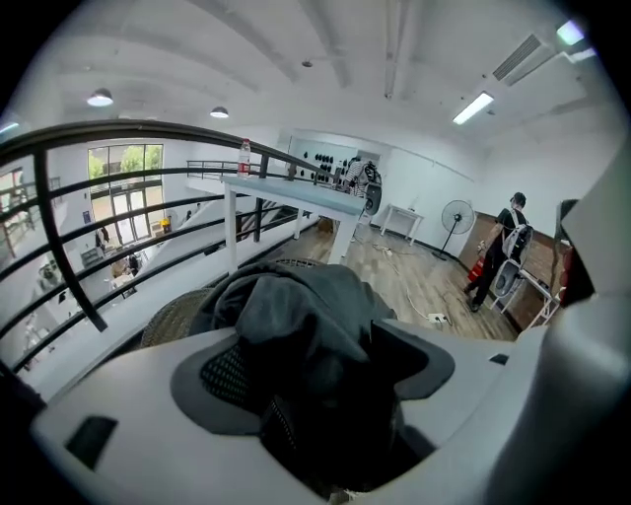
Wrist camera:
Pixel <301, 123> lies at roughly 134.0 inches from the camera.
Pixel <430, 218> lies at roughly 131.8 inches from the camera.
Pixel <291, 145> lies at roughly 199.9 inches from the camera.
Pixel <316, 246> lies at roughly 76.0 inches from the camera.
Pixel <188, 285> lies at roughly 30.9 inches from the camera.
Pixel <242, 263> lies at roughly 44.9 inches from the camera.
